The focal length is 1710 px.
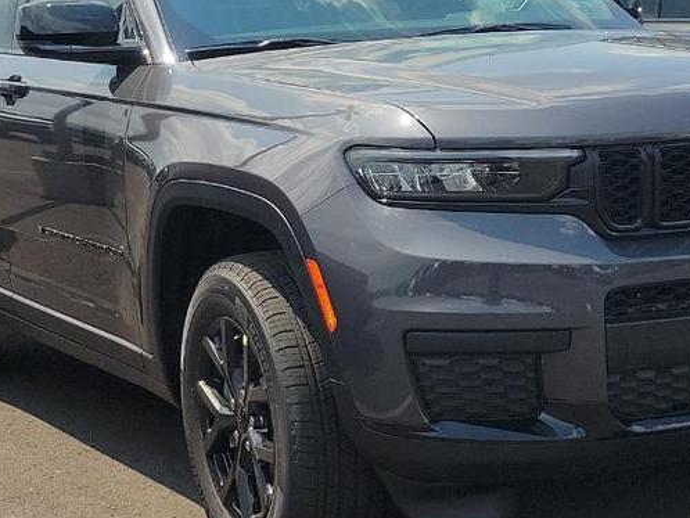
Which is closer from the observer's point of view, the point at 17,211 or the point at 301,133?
the point at 301,133

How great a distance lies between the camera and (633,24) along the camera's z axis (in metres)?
5.51

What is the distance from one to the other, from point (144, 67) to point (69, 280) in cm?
81

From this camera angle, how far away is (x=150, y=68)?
481 cm

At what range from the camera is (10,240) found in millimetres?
5677

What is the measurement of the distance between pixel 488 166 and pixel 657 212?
0.40m

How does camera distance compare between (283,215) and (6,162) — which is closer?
(283,215)

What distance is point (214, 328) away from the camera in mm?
4396

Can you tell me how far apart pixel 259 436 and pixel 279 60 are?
105 centimetres

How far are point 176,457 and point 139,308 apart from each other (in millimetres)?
896

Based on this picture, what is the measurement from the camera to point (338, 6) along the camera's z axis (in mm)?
5096

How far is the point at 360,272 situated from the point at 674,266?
2.27ft

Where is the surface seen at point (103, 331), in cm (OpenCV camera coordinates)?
(-72, 22, 515)

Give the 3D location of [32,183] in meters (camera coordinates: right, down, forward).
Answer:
(-0.98, -0.24, 5.41)

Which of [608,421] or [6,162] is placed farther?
[6,162]

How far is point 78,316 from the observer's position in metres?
5.29

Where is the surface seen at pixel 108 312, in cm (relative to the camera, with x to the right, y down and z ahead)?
(-70, 16, 507)

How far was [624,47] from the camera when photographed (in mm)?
4630

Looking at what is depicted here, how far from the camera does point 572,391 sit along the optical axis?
12.2 feet

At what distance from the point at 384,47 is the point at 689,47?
0.84 m

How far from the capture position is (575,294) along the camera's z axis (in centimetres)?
368
